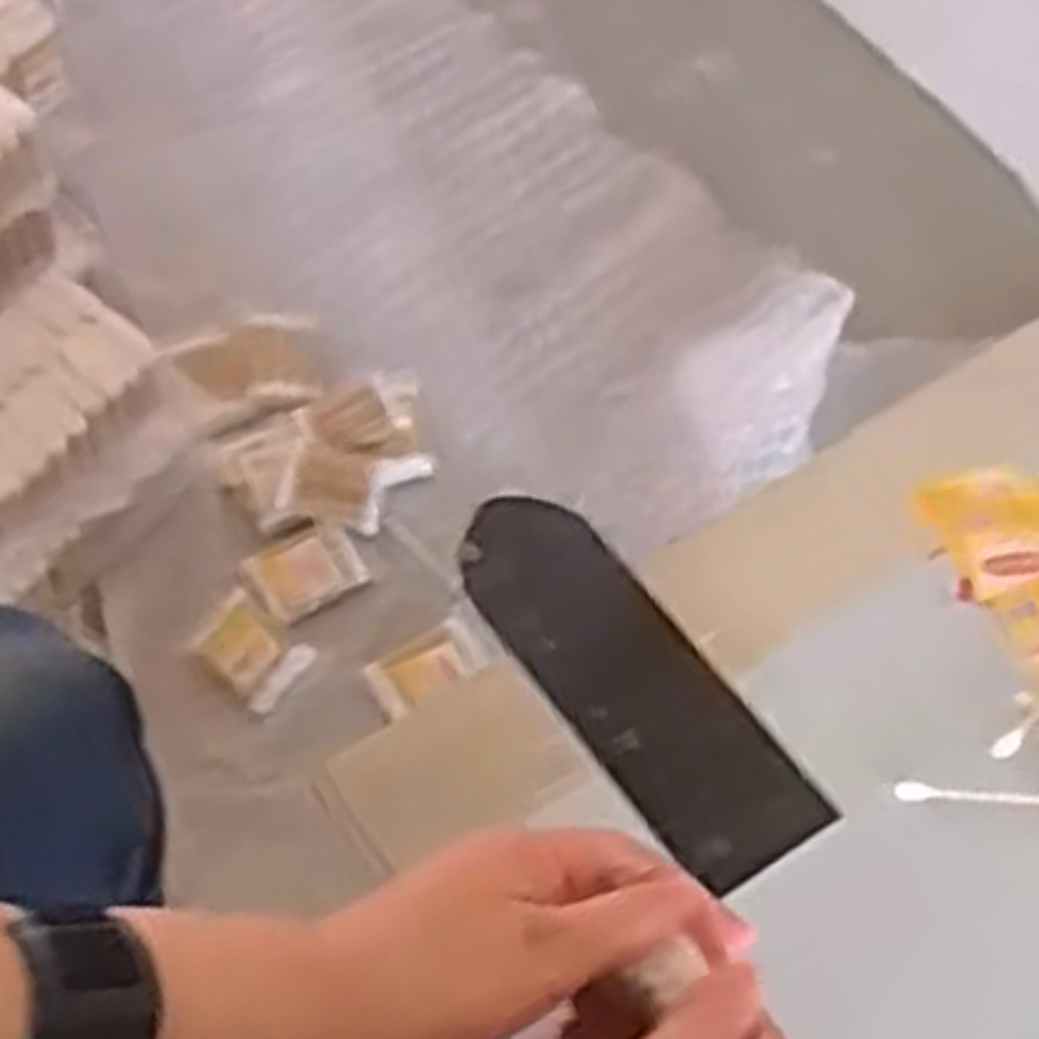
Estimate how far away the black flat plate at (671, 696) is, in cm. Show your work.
Opposite edges: (477, 506), (780, 860)
Physical size ≈ 17.8 cm
Size in the image = √((780 - 477)² + (860 - 506)²) = 466 px
Focal length ≈ 1710 px
Depth = focal length × physical size / size in the image = 1710 × 17.8 / 466 = 65.3 cm
